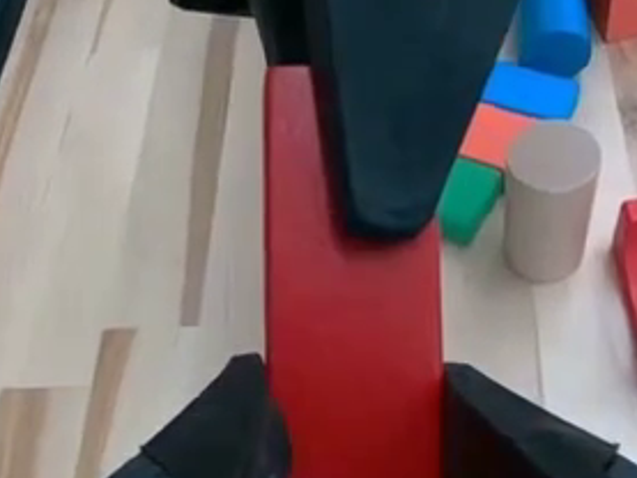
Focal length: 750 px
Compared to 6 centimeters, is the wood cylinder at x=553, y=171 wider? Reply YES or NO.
NO
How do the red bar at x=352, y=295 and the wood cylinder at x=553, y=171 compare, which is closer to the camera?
the red bar
